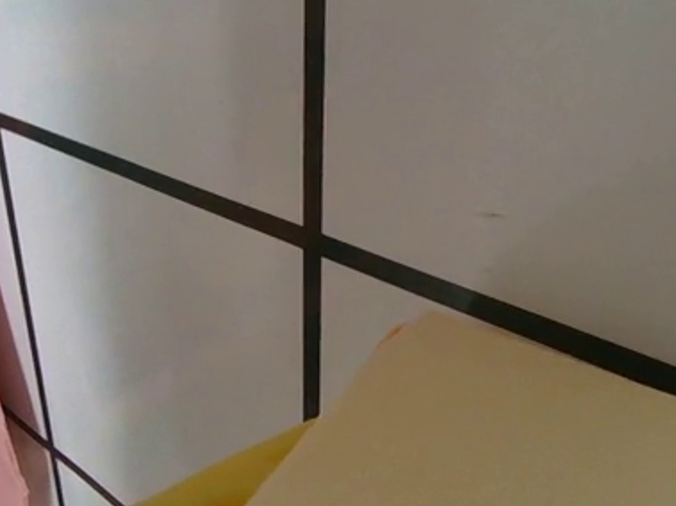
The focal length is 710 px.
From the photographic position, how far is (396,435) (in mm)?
66

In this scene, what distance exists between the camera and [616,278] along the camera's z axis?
3.16 inches

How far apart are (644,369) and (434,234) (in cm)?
3.1

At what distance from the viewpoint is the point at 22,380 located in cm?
20.9

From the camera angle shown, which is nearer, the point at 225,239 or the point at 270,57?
the point at 270,57

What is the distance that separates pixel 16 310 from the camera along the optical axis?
195mm

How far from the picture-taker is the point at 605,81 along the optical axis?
0.073 meters

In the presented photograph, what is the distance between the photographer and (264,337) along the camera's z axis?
127 mm

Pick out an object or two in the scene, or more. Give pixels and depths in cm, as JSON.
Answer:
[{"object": "box", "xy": [621, 501], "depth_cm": 5.8}]

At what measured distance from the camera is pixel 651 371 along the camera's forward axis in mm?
82

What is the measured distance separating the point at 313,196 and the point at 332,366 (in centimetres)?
2.9

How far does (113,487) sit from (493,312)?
0.138m

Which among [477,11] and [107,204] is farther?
[107,204]

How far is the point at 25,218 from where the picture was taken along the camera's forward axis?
0.173m

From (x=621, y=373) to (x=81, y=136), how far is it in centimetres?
11.2

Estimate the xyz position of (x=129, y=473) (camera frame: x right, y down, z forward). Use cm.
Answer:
(-5.2, 5.5, 18.2)

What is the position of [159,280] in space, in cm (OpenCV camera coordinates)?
(-3.6, 0.5, 14.3)

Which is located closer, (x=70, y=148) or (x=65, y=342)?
(x=70, y=148)
